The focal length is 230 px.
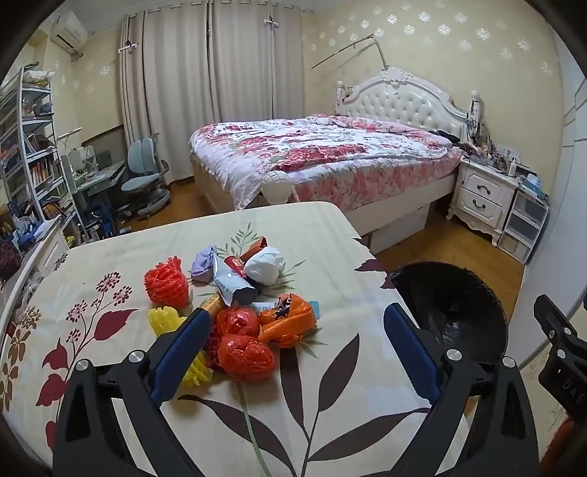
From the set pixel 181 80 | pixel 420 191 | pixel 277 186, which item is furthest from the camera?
pixel 181 80

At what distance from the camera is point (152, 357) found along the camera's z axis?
67 millimetres

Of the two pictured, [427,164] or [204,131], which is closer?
[427,164]

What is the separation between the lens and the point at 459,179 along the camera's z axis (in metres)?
1.383

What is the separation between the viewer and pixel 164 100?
190.1 centimetres

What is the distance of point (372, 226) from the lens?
106.5cm

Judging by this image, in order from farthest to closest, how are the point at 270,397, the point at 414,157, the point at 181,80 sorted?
the point at 181,80
the point at 414,157
the point at 270,397

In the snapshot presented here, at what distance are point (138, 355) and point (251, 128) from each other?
2.151 m

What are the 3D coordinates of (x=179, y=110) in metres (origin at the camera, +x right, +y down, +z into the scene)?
(-1.381, -1.625, 2.079)

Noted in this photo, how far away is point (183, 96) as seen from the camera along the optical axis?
2.010 meters

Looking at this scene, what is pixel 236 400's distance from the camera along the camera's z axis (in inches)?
6.44

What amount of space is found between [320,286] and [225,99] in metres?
2.924

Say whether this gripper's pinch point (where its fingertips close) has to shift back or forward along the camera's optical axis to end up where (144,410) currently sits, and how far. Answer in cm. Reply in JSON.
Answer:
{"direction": "back", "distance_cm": 9.1}

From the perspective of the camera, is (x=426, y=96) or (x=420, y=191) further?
(x=426, y=96)

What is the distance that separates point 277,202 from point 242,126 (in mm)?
1604

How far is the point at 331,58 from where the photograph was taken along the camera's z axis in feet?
7.567

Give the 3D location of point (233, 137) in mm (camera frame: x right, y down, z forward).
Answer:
(-404, -726, 1330)

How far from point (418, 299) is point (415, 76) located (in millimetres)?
2365

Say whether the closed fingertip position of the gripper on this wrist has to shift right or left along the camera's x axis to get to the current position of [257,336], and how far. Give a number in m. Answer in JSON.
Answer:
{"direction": "left", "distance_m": 0.034}

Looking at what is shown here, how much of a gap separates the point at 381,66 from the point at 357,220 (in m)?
2.265

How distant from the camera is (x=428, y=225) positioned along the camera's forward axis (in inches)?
61.33

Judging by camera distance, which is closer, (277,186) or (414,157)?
(277,186)

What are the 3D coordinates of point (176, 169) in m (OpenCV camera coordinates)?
(-1.496, -0.974, 2.454)

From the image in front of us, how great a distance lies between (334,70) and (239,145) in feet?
8.152

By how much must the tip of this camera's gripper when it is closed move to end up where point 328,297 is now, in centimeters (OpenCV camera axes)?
(4.1, 2.6, 13.4)

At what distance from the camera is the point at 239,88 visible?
7.587ft

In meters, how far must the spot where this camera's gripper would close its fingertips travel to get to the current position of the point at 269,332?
0.072
